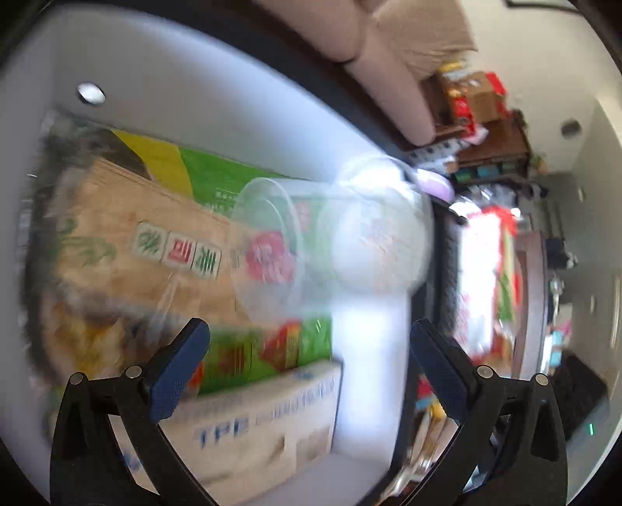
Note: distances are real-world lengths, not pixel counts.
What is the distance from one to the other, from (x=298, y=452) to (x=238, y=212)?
0.218 meters

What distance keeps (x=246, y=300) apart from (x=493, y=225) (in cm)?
31.8

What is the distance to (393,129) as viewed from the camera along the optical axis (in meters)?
0.863

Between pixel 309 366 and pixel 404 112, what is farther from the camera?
pixel 404 112

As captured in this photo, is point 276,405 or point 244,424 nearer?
point 244,424

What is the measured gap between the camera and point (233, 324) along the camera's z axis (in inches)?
6.10

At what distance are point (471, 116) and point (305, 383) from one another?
1.952m

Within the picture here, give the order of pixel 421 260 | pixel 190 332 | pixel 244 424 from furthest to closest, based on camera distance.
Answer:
1. pixel 421 260
2. pixel 244 424
3. pixel 190 332

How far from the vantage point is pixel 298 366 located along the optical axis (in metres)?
0.200

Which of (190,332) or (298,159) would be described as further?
(298,159)

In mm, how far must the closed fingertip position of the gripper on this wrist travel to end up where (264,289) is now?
57

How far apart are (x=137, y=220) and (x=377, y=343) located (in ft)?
0.692

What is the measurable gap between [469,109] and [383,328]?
1.836 m

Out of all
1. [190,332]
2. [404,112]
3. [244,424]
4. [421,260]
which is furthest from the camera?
[404,112]

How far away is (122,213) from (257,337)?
0.127 m

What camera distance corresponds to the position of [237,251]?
16.2 centimetres

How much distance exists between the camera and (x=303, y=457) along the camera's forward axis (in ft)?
0.552

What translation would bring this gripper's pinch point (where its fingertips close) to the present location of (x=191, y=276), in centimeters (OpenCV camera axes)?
(-7.2, -2.0, 0.4)

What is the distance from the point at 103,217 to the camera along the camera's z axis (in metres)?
0.095

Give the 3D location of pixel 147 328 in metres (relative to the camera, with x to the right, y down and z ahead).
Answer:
(-0.094, 0.044, 0.111)

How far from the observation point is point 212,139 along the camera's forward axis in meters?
0.125

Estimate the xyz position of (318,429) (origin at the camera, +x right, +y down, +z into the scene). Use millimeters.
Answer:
(10, 170, 184)

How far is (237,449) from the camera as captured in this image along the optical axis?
117 mm

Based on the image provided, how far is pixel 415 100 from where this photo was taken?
2.469 feet

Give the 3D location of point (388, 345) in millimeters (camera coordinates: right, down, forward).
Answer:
(71, 84, 195)

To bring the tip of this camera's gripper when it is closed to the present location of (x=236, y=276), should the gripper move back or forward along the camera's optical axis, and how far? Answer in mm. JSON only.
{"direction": "forward", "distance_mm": 29}

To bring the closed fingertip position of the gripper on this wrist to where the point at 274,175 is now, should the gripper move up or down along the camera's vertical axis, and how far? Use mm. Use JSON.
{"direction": "up", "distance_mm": 95}
